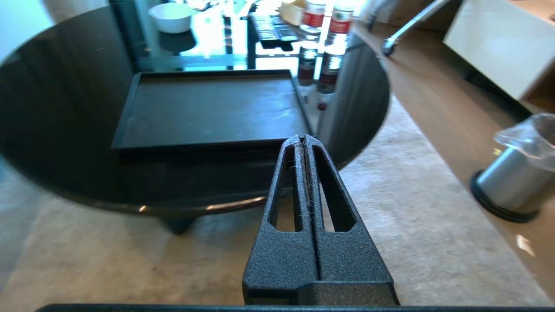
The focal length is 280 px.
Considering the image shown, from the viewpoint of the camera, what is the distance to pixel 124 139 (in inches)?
19.19

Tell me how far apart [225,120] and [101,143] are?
0.213m

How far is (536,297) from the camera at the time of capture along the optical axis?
797 millimetres

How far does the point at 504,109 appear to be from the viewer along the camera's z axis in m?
1.408

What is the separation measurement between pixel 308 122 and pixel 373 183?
57.4 centimetres

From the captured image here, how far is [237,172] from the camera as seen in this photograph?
457 mm

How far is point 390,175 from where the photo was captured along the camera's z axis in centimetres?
106.7

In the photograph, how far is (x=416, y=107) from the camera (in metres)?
1.378

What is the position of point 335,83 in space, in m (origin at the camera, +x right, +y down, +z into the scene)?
(0.145, -0.191, 0.688)

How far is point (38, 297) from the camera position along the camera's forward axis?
0.724 meters

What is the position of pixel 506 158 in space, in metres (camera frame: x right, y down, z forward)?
(0.725, -0.015, 0.890)

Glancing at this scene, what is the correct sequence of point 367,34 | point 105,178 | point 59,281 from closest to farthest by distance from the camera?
point 105,178
point 59,281
point 367,34

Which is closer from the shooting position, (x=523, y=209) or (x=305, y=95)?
(x=305, y=95)

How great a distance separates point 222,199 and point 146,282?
519 mm

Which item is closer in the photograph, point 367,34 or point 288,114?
point 288,114

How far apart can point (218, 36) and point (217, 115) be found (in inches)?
14.85

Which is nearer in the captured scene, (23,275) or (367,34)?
(23,275)

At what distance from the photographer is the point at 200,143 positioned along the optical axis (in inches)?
18.98

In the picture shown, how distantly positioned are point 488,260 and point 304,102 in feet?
2.504

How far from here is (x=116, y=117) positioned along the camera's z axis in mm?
533

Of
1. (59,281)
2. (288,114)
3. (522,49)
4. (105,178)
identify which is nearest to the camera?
(105,178)

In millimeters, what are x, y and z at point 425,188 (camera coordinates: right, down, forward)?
(544, 93, 1034)

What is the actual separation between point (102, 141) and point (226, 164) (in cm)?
21.7
